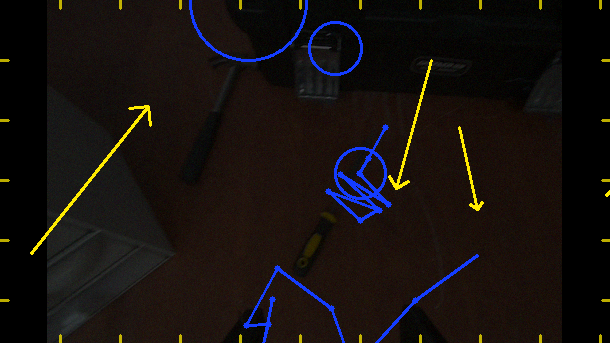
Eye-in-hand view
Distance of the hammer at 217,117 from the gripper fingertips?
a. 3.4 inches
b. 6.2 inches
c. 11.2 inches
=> c. 11.2 inches
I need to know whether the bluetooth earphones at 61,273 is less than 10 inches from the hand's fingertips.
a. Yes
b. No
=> a. Yes
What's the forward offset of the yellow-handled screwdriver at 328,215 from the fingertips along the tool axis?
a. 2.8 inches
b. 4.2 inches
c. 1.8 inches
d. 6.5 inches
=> d. 6.5 inches
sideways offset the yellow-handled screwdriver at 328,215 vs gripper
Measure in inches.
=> 0.3 inches left
